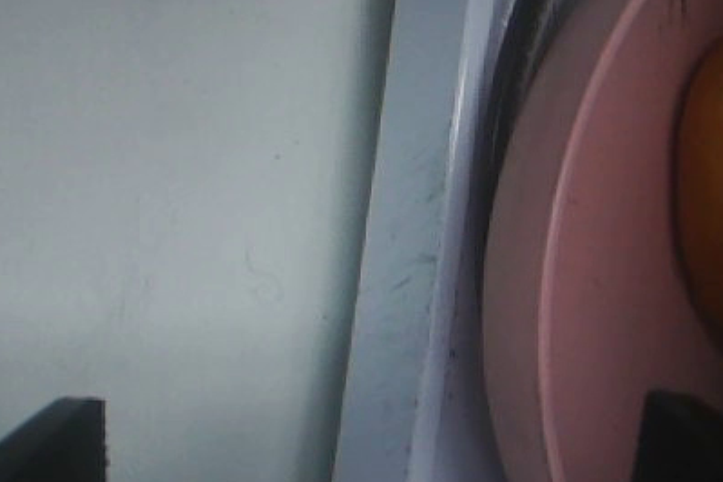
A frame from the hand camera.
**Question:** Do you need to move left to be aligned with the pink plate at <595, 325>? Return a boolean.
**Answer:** False

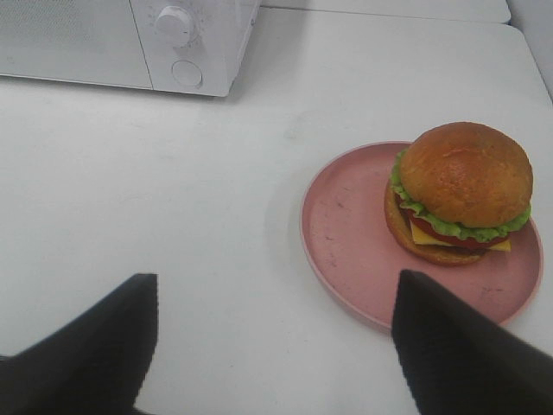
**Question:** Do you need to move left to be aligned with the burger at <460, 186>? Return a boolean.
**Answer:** False

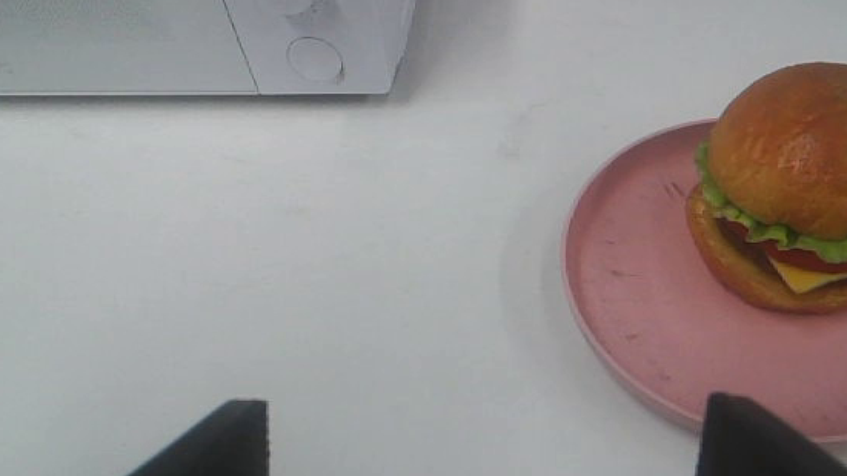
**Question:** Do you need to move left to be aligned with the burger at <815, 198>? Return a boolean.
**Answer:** False

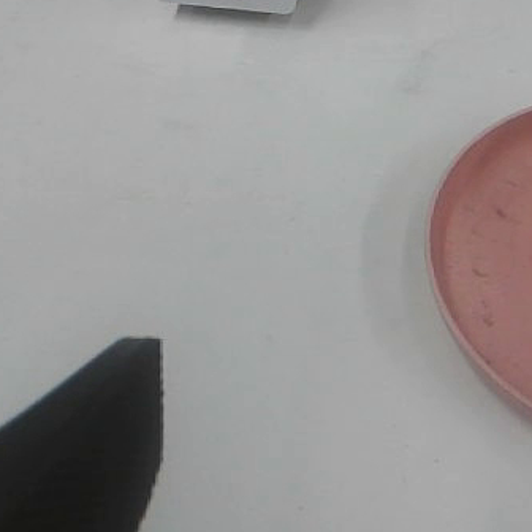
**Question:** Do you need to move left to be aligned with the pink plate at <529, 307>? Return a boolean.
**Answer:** False

